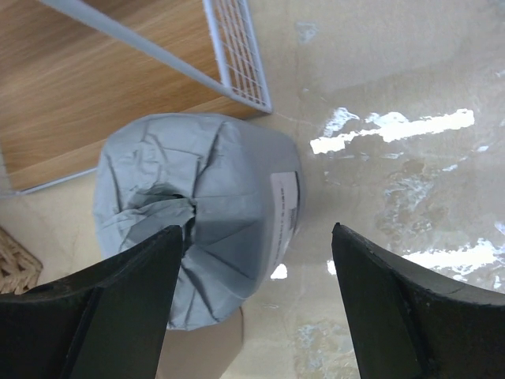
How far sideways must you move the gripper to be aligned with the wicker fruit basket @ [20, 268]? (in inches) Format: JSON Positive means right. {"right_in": -10.2}
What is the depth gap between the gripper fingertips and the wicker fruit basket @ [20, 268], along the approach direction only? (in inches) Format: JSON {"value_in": 2.7}
